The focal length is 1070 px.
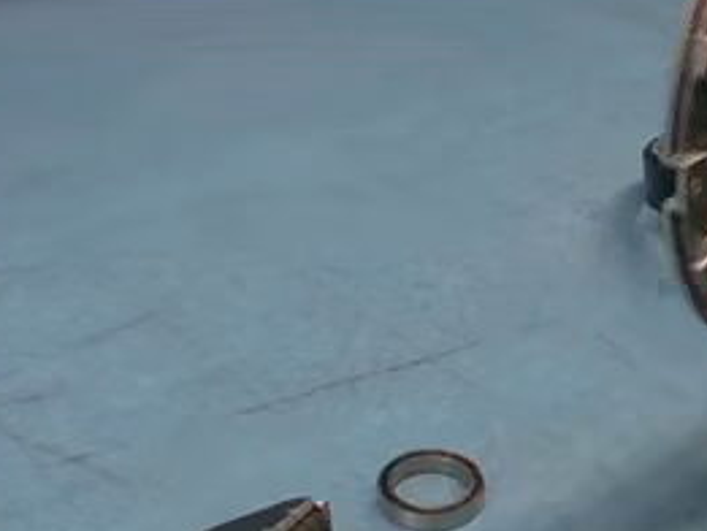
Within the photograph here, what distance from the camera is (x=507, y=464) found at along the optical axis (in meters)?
0.207

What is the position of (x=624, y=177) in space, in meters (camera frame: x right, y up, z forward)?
(0.084, 0.027, 0.327)

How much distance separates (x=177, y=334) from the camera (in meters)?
0.251

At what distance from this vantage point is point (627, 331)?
249 mm

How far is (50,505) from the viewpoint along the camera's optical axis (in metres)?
0.201

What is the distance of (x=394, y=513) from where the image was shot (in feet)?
0.637

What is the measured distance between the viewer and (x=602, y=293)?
0.264 meters

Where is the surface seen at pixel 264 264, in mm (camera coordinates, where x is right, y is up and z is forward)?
(-22, 0, 279)

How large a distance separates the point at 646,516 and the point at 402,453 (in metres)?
0.049

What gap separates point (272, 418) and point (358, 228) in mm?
87

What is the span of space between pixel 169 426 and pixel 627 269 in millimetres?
125

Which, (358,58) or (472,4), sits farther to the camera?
(472,4)

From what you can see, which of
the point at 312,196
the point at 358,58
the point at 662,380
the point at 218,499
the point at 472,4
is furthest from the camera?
the point at 472,4

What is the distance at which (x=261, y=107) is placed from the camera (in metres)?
0.376

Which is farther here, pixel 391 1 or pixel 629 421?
pixel 391 1

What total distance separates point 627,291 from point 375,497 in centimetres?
9.9

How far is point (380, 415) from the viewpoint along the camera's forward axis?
22.2 cm

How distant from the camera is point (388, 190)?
1.048 ft

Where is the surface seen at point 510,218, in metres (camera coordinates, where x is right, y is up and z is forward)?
(0.045, 0.013, 0.302)

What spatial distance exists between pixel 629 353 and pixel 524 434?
0.133 feet

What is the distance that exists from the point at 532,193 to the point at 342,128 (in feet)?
0.243

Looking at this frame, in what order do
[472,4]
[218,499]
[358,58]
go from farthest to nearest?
[472,4] > [358,58] > [218,499]

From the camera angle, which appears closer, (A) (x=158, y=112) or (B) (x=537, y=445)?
(B) (x=537, y=445)
